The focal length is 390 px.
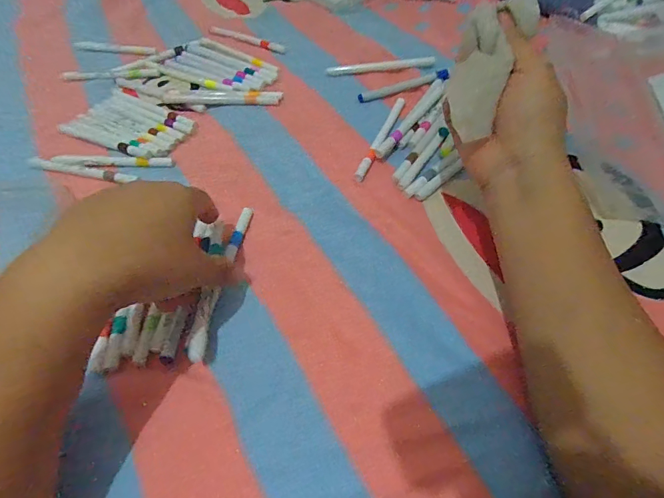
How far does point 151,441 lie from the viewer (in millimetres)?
243

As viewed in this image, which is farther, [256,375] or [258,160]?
[258,160]

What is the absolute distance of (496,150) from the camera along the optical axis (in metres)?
0.260

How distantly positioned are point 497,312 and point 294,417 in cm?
16.8

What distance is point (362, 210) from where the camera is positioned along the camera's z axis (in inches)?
13.87

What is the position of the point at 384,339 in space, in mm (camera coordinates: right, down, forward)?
(38, 64, 278)

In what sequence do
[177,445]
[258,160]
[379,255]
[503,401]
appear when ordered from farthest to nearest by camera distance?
1. [258,160]
2. [379,255]
3. [503,401]
4. [177,445]

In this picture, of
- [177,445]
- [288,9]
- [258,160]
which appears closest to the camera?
[177,445]

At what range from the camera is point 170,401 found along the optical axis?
0.847 feet

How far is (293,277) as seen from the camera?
0.310 meters

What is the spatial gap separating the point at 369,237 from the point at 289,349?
0.117 m

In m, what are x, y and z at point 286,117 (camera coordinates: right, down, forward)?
(-0.050, -0.145, 0.428)

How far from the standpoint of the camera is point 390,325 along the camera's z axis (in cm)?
28.4

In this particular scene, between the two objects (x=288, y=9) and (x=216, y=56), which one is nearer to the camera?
(x=216, y=56)

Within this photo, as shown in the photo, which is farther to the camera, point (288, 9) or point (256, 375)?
point (288, 9)

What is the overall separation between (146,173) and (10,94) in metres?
0.242

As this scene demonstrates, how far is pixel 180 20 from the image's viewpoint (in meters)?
0.587

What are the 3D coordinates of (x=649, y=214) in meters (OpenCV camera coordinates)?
(0.264, -0.029, 0.323)

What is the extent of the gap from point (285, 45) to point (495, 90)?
34.3cm

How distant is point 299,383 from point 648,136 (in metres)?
0.411

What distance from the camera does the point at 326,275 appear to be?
1.014ft

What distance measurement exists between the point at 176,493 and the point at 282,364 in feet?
0.311

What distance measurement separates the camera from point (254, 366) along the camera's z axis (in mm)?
272
